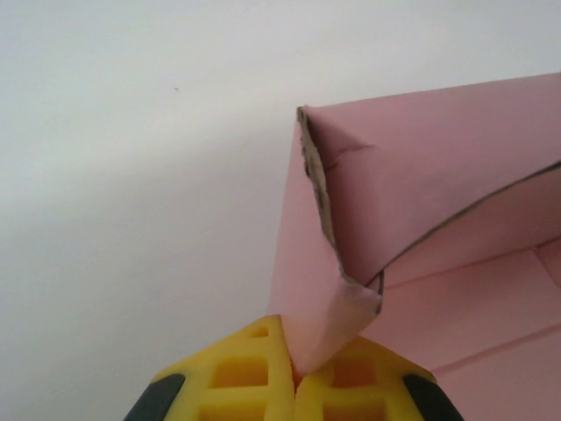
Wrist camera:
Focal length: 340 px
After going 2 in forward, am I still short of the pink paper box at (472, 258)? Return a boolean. true
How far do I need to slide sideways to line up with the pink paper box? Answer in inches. right 3.9 in
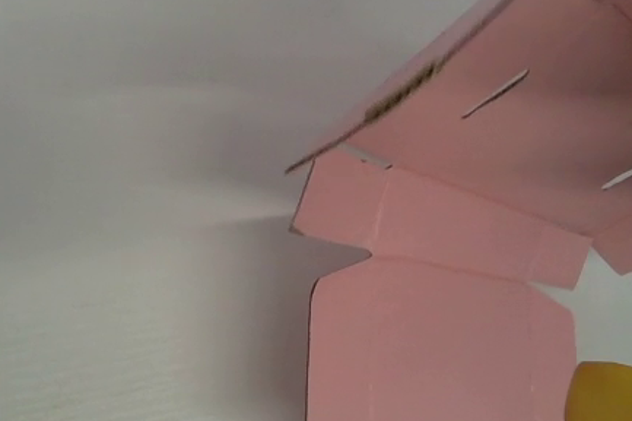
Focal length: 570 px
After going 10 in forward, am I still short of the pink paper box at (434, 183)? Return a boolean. false
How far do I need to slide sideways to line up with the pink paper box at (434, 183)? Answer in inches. right 3.0 in
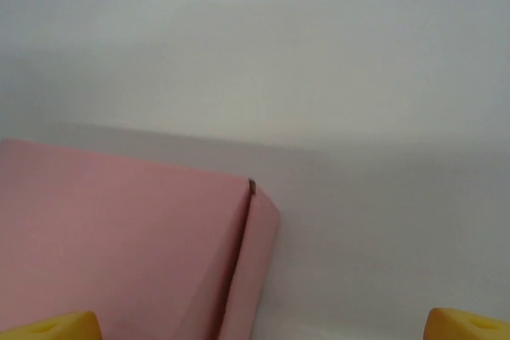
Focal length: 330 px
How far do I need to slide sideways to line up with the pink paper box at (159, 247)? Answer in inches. left 1.4 in
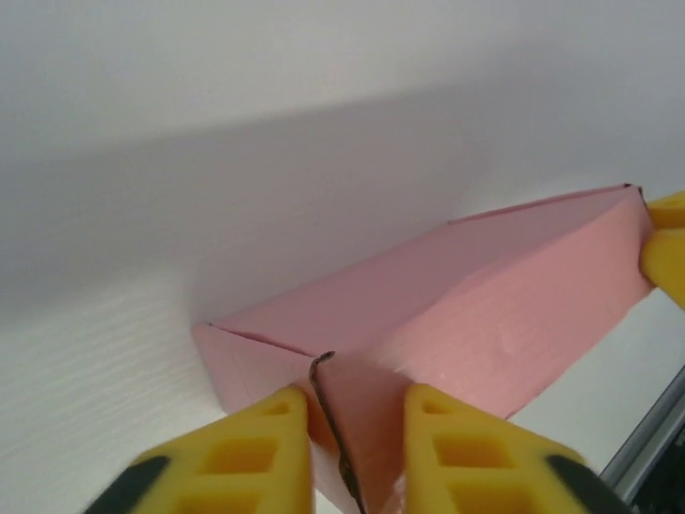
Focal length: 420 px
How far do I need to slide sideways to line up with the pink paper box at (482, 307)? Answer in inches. right 1.3 in
